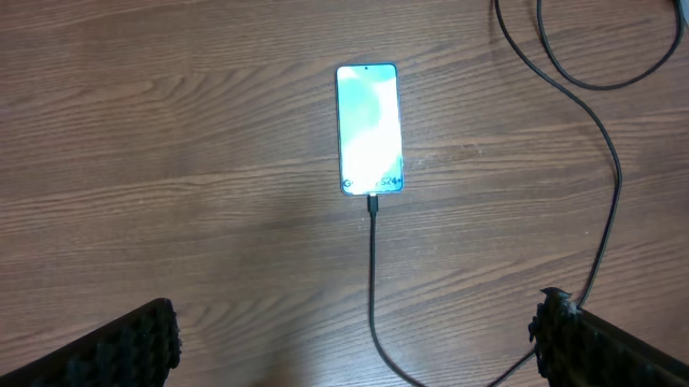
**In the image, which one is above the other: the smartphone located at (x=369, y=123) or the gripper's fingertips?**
the smartphone located at (x=369, y=123)

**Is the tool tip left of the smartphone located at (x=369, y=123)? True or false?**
true

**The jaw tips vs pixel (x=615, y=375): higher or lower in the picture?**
higher

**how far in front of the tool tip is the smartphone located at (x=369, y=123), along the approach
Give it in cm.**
35.0 cm

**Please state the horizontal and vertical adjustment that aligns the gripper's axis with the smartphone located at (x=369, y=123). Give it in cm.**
2.9 cm to the right and 3.7 cm down

